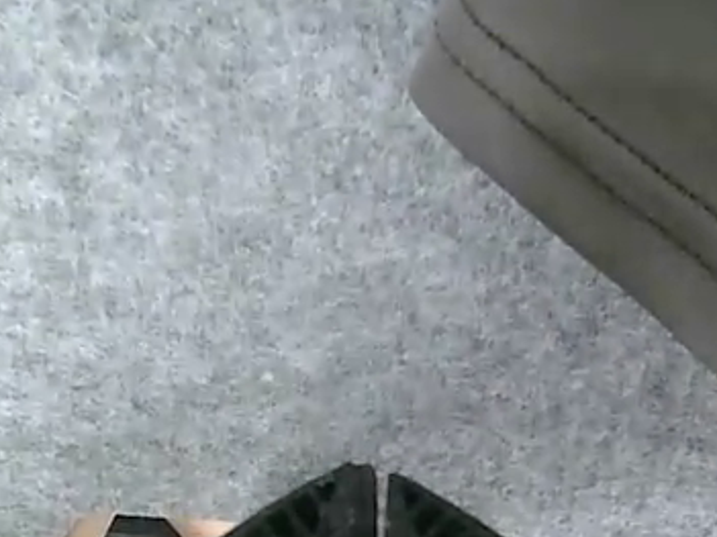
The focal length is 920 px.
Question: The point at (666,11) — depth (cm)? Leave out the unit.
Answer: 12.5

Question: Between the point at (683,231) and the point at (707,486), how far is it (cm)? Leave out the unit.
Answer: 10.2

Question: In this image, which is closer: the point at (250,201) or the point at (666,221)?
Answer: point at (666,221)

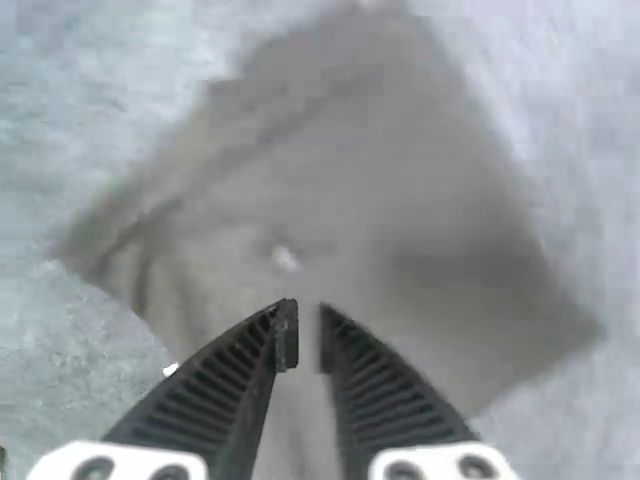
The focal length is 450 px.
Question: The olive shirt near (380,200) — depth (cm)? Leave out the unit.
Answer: 19.1

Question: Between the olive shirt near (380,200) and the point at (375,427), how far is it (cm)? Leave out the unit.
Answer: 11.8

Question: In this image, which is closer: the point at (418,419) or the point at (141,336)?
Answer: point at (418,419)

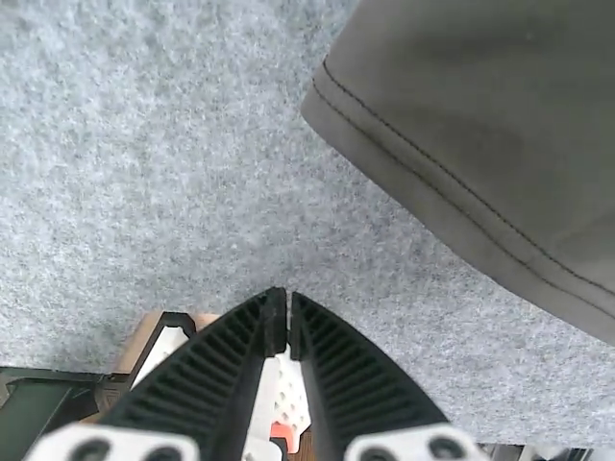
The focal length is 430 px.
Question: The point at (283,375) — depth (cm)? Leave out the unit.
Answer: 23.8

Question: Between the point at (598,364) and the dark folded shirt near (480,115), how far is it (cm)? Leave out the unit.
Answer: 18.9

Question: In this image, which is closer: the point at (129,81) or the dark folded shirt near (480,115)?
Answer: dark folded shirt near (480,115)

